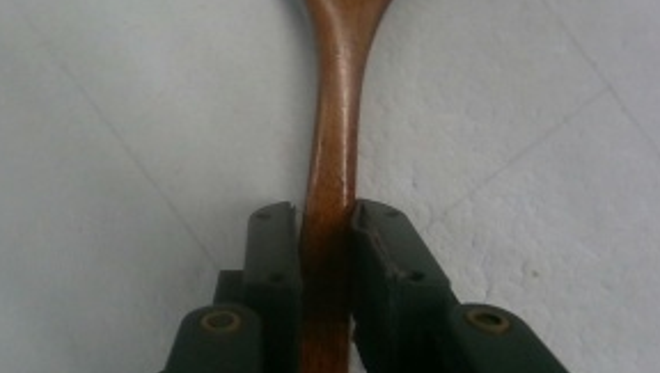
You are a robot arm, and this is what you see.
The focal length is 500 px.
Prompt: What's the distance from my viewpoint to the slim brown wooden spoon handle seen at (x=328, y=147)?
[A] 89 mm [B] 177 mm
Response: [A]

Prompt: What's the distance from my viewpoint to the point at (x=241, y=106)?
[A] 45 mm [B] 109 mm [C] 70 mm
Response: [B]

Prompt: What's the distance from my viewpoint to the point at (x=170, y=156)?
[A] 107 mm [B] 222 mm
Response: [A]

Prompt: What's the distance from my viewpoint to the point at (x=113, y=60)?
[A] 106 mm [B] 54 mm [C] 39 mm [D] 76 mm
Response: [A]

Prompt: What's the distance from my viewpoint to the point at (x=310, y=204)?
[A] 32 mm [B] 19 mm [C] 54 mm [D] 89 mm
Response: [D]

